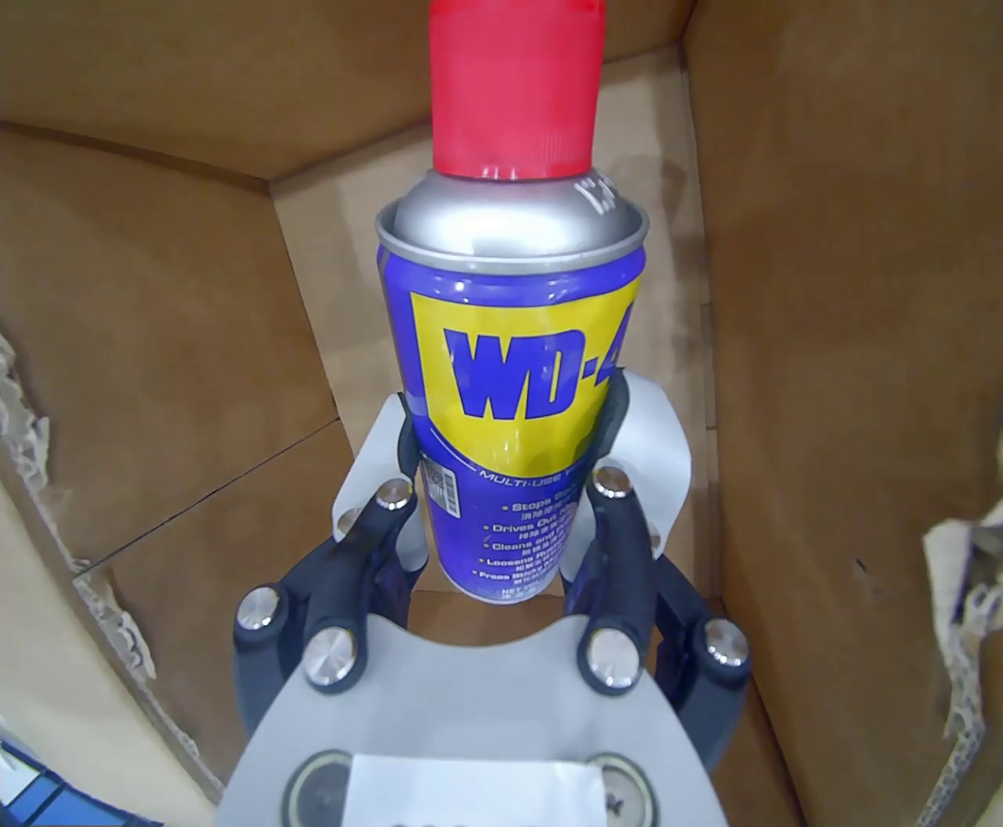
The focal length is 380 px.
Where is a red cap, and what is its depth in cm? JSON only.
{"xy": [513, 67], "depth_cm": 5.9}
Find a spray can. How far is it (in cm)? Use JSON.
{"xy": [510, 259], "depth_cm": 6.8}
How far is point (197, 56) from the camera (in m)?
0.103
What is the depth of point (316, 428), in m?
0.225
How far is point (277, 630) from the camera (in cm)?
6.8
